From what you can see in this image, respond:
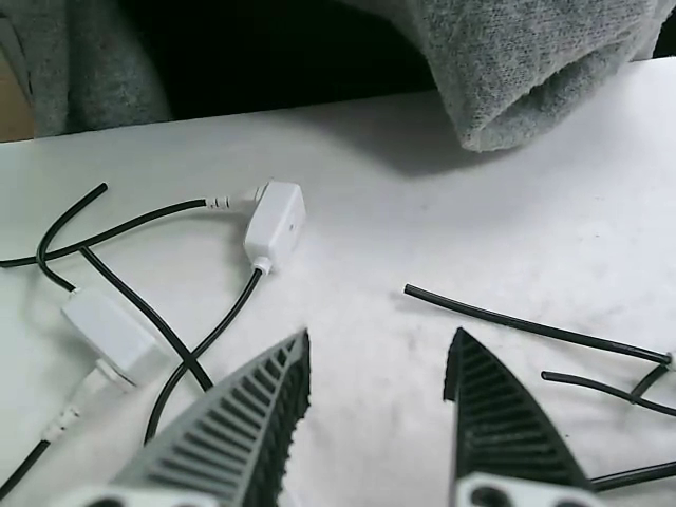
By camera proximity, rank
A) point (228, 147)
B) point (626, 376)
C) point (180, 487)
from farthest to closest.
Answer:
point (228, 147), point (626, 376), point (180, 487)

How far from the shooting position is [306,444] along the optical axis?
212 millimetres

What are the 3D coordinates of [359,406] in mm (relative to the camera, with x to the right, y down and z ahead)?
(13, 72, 221)

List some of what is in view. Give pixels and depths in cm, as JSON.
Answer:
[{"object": "grey cloth", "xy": [549, 63], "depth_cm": 25.4}]

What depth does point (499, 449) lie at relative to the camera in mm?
85

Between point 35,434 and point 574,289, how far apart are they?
0.916 feet

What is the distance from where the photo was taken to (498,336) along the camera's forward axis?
237 millimetres

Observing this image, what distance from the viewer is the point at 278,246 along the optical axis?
0.248 metres

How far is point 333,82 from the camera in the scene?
39.2 centimetres

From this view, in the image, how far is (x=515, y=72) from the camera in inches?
10.20

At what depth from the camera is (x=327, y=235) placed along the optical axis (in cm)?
27.4

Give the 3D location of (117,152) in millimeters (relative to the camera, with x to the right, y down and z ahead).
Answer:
(-148, -67, 333)

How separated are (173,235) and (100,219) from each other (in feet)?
0.173

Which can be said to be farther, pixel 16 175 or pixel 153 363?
pixel 16 175

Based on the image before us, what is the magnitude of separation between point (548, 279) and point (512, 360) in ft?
0.169

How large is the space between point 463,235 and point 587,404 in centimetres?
10.3

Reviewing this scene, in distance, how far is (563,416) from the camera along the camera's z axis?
0.214 meters

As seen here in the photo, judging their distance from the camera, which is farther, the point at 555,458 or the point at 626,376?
the point at 626,376
